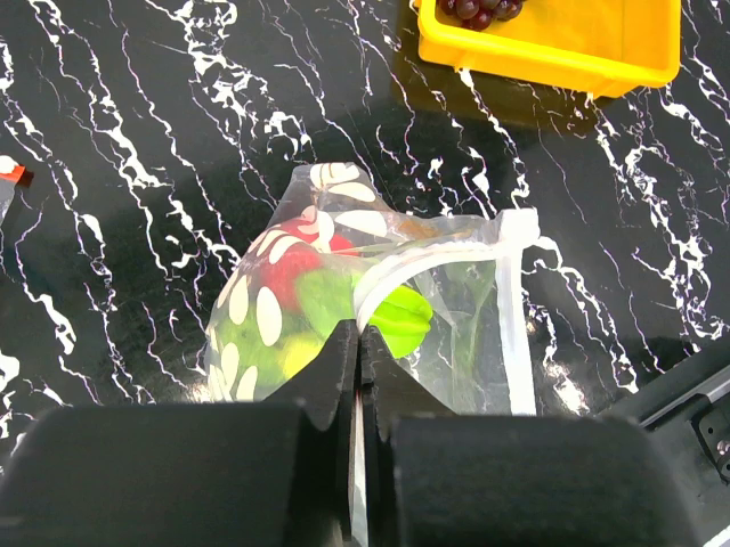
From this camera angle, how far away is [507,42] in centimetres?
37.6

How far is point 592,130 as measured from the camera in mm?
455

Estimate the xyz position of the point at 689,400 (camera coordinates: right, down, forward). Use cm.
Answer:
(32.8, 12.5, 44.7)

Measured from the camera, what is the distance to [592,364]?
0.431m

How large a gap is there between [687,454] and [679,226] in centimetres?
23.1

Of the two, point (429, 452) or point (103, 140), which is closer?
point (429, 452)

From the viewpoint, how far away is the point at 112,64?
1.256ft

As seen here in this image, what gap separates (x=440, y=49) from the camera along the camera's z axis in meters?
0.403

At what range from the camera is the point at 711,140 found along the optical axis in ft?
1.571

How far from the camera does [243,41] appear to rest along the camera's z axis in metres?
0.404

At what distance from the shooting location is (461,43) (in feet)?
1.229

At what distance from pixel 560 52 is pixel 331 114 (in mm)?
209

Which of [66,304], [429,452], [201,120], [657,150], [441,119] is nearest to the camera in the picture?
[429,452]

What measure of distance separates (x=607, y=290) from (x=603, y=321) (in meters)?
0.032

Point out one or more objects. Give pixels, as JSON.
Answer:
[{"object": "stiffer pale ridged zipper", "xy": [516, 308]}]

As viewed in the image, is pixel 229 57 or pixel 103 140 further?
pixel 229 57

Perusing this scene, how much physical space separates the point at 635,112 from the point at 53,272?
57.8cm

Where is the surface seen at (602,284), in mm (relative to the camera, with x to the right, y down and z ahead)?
(236, 7, 441)
